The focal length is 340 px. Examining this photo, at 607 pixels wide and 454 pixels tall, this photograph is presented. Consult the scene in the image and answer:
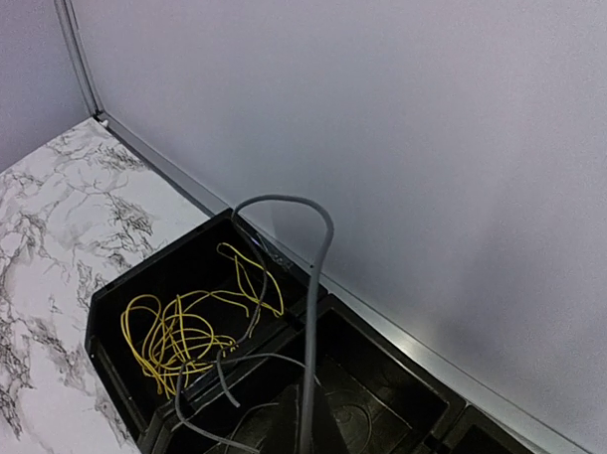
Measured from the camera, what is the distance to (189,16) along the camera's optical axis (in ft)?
0.85

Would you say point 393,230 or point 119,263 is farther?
point 119,263

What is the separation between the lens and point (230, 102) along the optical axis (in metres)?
0.29

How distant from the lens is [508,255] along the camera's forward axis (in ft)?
0.59

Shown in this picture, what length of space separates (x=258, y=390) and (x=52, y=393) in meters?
0.22

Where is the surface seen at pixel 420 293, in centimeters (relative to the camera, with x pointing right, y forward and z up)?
(9.2, 25.7, -5.2)

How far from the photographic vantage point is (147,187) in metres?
0.44

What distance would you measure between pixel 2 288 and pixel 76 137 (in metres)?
0.36

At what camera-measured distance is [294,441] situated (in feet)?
0.22

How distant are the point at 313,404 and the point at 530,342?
0.20m

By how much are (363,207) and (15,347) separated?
1.278 ft

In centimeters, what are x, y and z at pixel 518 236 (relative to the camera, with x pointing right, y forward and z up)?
(12.1, 16.7, -0.6)

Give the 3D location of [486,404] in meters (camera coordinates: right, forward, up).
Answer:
(0.165, 0.252, -0.161)

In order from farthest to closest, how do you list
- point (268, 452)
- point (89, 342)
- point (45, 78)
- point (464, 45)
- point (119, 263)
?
point (45, 78), point (119, 263), point (89, 342), point (464, 45), point (268, 452)

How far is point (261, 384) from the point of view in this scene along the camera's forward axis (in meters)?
0.22

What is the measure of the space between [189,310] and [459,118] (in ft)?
0.91

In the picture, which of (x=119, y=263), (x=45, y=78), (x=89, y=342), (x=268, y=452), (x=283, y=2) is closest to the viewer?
(x=268, y=452)

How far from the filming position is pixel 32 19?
0.45 meters

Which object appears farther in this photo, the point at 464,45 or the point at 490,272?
the point at 490,272

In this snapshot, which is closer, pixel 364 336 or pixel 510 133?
pixel 510 133

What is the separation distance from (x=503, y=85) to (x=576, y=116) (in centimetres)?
3.7

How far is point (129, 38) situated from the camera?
1.198 ft

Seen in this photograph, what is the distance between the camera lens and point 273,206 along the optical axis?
343 millimetres
